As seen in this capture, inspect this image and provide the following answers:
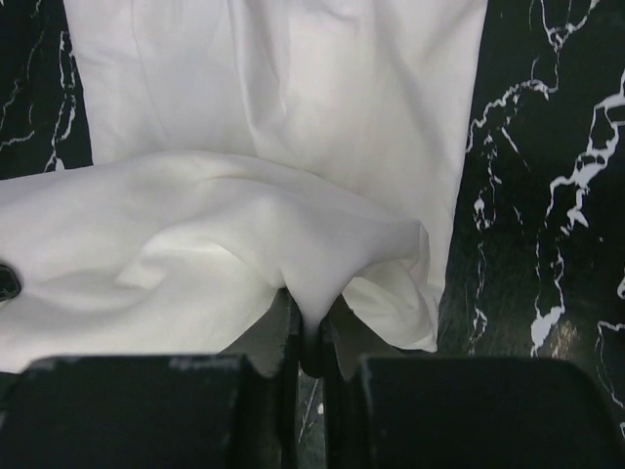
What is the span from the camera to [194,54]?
0.850 feet

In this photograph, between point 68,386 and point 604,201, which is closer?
point 68,386

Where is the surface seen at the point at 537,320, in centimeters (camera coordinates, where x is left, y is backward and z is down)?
(-13.8, -23.7, 5.1)

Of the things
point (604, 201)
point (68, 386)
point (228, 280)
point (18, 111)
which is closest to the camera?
point (68, 386)

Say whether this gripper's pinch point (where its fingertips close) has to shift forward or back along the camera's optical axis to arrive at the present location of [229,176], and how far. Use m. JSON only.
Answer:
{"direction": "forward", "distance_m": 0.048}

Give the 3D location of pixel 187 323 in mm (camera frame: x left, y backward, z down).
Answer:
(50, -148, 33)

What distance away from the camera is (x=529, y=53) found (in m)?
0.235

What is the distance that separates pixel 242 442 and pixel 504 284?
242mm

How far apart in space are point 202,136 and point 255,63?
2.45 inches

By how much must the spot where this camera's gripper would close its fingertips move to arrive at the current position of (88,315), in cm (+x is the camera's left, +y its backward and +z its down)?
(9.2, -0.7, 1.2)

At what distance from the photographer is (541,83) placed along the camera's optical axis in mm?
234

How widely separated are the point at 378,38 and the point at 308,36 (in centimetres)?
4.3

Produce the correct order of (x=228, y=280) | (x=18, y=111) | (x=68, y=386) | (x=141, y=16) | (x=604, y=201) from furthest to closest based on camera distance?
(x=18, y=111)
(x=141, y=16)
(x=604, y=201)
(x=228, y=280)
(x=68, y=386)

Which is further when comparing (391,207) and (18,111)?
(18,111)

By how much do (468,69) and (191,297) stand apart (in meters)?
0.209

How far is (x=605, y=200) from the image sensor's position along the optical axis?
22.8cm

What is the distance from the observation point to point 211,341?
0.148 meters

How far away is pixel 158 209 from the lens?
18.8cm

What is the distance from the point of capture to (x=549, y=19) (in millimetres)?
233

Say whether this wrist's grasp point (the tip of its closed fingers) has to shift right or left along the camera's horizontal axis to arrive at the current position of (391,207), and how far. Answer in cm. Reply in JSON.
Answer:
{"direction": "right", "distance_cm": 4.8}

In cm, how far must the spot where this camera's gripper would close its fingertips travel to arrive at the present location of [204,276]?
4.3

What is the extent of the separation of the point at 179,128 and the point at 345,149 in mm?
120

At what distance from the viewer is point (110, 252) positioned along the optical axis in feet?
0.575

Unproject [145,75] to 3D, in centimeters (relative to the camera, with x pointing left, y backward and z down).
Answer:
(12.2, -26.9, -11.6)

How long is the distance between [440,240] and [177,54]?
0.715ft

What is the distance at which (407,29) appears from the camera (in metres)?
0.231

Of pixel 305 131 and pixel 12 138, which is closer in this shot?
pixel 305 131
